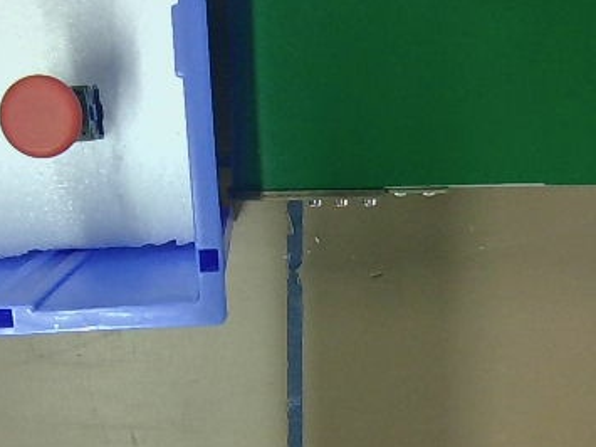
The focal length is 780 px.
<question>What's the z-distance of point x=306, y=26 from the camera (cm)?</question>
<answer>39.5 cm</answer>
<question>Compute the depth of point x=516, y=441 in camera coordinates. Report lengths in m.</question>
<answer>0.510 m</answer>
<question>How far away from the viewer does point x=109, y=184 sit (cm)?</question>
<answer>43.8 cm</answer>
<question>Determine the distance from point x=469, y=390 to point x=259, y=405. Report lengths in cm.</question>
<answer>13.4 cm</answer>
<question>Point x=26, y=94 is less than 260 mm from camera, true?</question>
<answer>nope</answer>
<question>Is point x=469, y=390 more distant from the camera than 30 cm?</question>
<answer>yep</answer>
